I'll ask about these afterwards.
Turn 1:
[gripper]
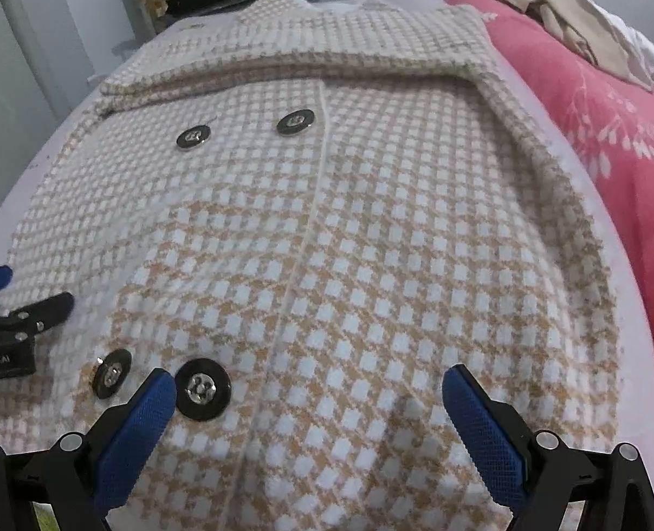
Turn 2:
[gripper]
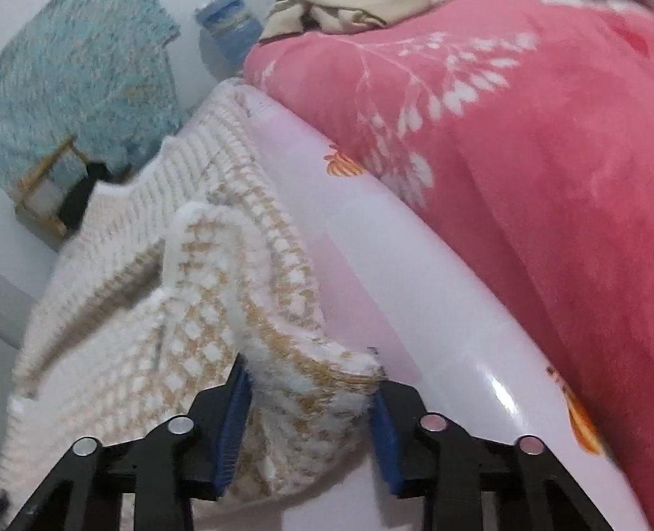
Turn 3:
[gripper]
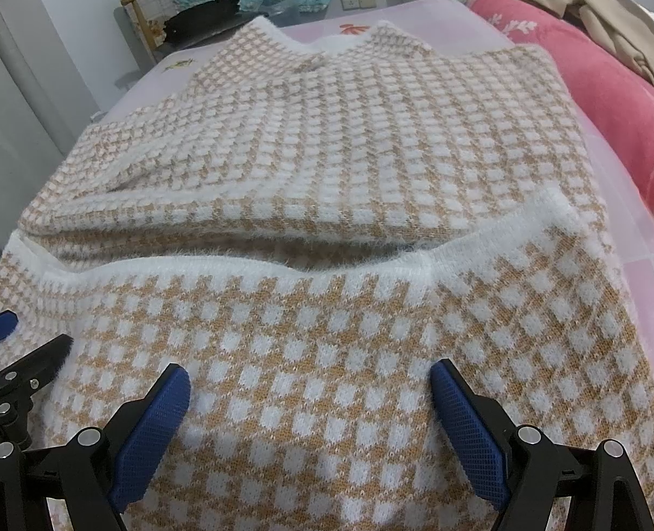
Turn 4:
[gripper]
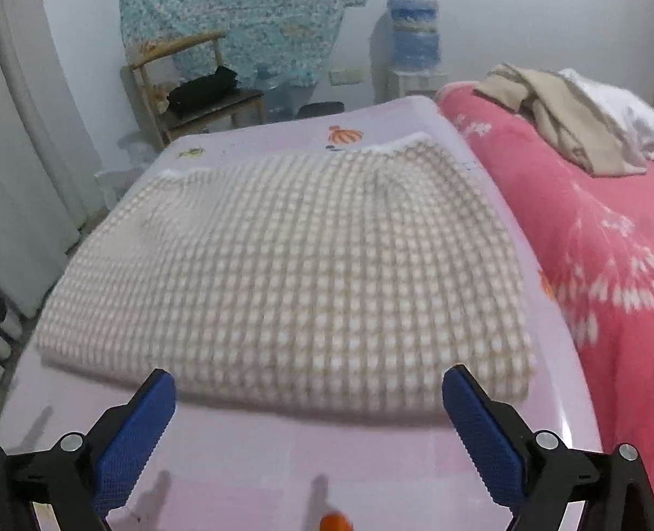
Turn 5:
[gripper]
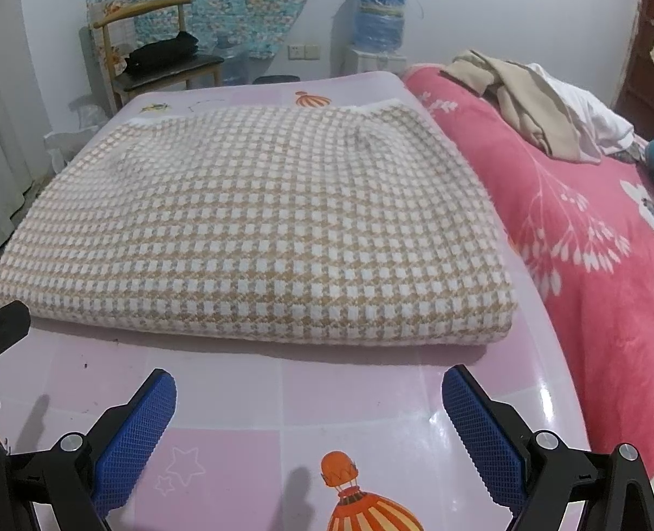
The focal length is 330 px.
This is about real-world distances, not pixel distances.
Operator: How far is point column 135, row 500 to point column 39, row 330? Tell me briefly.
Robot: About 18.4 cm.
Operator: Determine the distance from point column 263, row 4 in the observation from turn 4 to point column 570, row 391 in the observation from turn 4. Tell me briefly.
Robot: My estimate is 192.4 cm.
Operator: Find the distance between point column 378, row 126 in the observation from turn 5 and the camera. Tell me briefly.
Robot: Depth: 33.3 cm.
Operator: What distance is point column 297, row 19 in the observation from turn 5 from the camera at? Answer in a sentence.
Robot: Point column 297, row 19 in the observation from turn 5 sits about 142.7 cm away.
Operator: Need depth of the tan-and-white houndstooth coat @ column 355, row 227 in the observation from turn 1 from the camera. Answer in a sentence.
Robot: The camera is 18.4 cm from the tan-and-white houndstooth coat @ column 355, row 227 in the observation from turn 1.
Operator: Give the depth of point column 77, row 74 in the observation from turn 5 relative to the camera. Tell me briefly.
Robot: Depth: 117.2 cm.
